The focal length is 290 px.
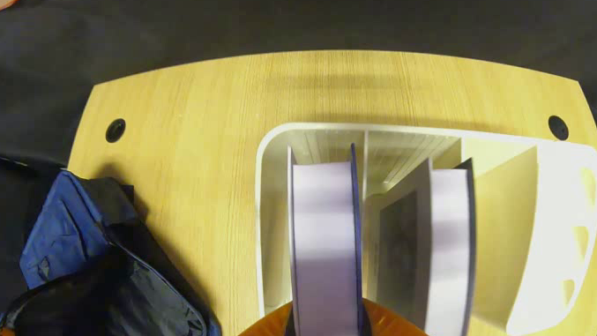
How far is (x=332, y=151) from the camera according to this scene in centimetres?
26.9

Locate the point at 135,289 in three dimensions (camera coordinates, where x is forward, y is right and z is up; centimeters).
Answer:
(35.2, -26.1, -21.0)

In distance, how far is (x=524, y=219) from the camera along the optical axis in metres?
0.21

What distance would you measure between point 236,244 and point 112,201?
0.677 feet

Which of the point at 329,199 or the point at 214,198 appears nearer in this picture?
the point at 329,199

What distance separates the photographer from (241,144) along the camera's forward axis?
1.409ft

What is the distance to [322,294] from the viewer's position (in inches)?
5.03

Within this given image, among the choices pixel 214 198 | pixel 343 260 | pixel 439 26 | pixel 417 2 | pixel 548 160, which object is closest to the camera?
pixel 343 260

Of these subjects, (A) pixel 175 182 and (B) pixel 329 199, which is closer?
(B) pixel 329 199

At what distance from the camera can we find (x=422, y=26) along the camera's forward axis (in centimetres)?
32.0

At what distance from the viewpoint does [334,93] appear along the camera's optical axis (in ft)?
1.40

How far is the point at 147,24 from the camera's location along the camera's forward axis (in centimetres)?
31.2

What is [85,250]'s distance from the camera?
305 millimetres

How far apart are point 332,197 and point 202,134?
352 mm

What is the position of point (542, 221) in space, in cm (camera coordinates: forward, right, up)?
(19.1, 23.3, -5.5)

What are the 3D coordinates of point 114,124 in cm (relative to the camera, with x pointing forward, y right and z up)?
(48.4, -37.8, 10.5)

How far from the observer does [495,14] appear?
242 millimetres

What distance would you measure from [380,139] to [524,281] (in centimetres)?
21.4

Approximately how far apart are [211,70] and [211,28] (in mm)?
129

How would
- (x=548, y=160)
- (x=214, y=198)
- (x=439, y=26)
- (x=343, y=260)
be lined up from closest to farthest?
1. (x=343, y=260)
2. (x=548, y=160)
3. (x=439, y=26)
4. (x=214, y=198)

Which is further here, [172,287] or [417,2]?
[172,287]

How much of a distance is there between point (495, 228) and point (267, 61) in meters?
0.45

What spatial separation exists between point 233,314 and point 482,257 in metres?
0.36
